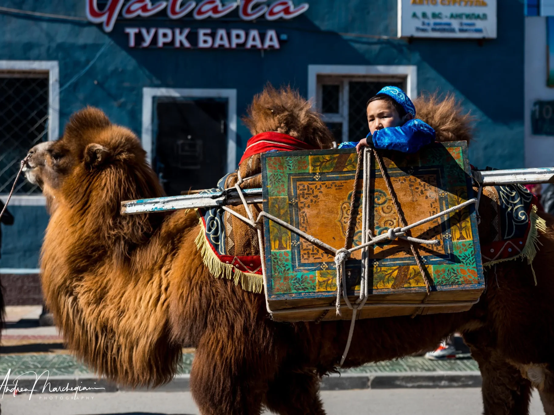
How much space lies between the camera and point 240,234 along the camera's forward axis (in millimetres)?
2811

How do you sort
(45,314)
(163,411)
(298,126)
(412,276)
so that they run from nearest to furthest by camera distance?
(412,276), (298,126), (163,411), (45,314)

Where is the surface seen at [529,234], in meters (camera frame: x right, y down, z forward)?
(1.26, 0.14, 2.94)

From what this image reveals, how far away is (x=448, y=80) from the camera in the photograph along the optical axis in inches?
360

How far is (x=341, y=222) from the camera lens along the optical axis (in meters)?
2.58

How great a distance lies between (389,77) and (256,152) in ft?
22.4

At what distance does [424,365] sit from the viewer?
631 cm

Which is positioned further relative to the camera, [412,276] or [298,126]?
[298,126]

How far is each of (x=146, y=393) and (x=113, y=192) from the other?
3.15m

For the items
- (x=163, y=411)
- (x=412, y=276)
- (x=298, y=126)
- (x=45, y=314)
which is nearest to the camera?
(x=412, y=276)

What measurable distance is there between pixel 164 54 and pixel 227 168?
6.49 ft

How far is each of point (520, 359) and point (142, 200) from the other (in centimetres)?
202

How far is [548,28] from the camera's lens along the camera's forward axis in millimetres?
9225

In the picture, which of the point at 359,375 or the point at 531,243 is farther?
the point at 359,375

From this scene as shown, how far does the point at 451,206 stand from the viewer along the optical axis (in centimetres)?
259

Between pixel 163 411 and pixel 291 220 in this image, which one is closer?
pixel 291 220

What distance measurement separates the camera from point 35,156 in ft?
10.8

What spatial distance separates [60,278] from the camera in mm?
3021

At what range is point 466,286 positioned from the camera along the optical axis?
97.9 inches

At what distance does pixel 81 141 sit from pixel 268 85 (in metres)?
1.09

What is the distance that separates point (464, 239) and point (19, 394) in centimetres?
467

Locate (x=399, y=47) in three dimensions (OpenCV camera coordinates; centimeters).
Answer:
(191, -249, 913)

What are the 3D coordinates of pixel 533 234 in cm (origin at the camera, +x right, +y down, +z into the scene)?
(129, 14, 295)
